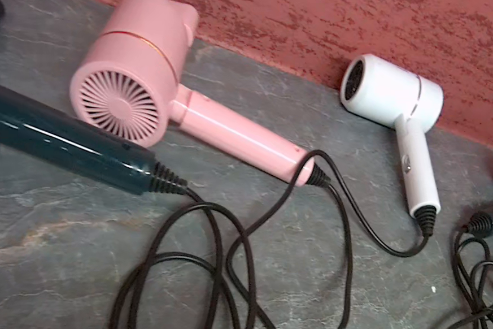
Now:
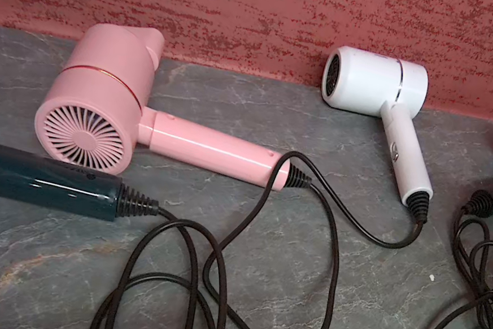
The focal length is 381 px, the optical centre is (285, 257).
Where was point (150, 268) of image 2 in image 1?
[174, 247]
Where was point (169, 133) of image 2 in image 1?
[203, 114]
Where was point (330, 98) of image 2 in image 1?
[349, 102]
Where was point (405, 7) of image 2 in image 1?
[429, 26]
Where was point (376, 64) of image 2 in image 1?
[398, 77]
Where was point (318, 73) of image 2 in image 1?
[337, 76]
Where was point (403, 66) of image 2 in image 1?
[422, 82]
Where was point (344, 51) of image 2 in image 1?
[369, 58]
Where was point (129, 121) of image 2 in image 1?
[166, 96]
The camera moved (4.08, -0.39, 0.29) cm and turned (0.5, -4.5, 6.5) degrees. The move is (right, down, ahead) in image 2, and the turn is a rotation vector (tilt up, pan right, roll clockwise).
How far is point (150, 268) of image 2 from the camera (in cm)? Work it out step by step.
Match in image 1: (174, 247)
Lens distortion: small
Without the rotation = (174, 247) rotated by (-0.5, 4.5, -6.5) degrees = (206, 261)
Parallax in x = 206 − 150 = 56 px
Pixels from centre = 206 − 285 = -79 px
Depth = (focal length × move right − pixels from centre × move ahead) / parallax = (381 × 4.08 − (-79) × 0.29) / 56 = (1554.48 − (-22.91)) / 56 = 1577.39 / 56 = 28.2 cm
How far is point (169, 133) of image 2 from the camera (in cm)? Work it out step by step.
Match in image 1: (203, 114)
Lens distortion: small, but non-square pixels can throw off triangulation
Depth by eye ≈ 31.2 cm
